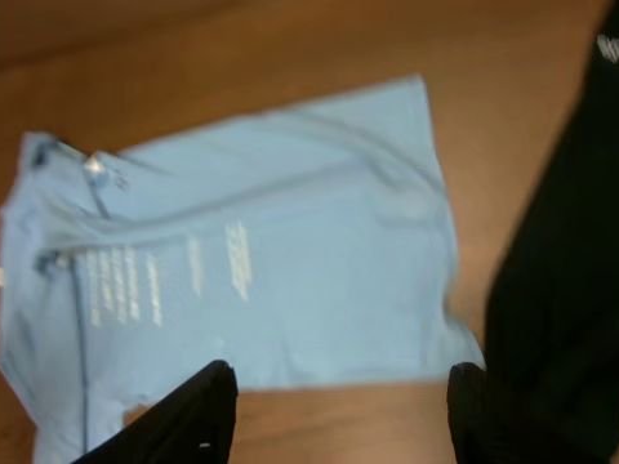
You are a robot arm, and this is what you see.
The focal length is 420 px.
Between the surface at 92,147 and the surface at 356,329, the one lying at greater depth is the surface at 92,147.
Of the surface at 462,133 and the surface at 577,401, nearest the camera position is the surface at 577,401.
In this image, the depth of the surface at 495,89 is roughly 18 in.
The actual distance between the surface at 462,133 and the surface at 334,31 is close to 8 in.
